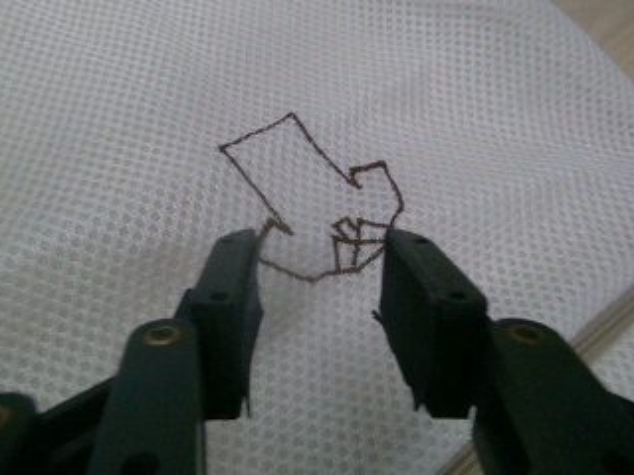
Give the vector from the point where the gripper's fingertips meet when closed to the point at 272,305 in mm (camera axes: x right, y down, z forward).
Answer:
(-15, 16, 31)

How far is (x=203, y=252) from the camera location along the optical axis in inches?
5.46

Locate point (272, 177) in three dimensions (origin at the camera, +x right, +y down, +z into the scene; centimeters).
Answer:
(-1.7, -2.3, 16.1)

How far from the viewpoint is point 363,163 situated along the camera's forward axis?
173 mm

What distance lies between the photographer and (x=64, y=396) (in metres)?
0.102

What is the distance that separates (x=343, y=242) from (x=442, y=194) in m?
0.046

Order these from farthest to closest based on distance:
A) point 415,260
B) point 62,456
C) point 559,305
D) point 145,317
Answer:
point 559,305 > point 145,317 > point 415,260 > point 62,456

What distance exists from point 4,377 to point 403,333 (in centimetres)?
9.7

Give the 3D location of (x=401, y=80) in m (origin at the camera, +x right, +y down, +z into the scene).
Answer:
(0.036, -0.069, 0.192)

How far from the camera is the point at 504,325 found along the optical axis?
7.5cm

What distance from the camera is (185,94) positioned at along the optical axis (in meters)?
0.167

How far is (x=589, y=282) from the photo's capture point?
0.167 metres

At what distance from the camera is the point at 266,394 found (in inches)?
5.29

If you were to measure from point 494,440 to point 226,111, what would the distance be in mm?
143

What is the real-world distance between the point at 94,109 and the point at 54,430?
132 millimetres

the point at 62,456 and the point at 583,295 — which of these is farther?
the point at 583,295

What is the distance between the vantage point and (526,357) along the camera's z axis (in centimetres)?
6.7

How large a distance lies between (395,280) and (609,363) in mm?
118

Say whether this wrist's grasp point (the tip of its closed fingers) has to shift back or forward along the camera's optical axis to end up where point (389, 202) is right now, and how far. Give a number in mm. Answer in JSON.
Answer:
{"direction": "forward", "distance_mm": 54}

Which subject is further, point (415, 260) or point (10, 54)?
point (10, 54)

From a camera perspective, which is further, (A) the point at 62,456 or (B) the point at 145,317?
(B) the point at 145,317

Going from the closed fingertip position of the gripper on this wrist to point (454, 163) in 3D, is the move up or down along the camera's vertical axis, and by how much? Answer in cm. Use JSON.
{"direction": "up", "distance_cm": 3.8}

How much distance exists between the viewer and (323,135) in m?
0.173

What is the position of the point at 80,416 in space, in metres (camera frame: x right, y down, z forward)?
(-0.036, 0.027, 0.062)

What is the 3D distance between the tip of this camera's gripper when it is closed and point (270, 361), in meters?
0.043

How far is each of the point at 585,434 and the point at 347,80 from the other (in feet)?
0.531

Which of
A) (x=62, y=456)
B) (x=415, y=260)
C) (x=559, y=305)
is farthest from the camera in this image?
(x=559, y=305)
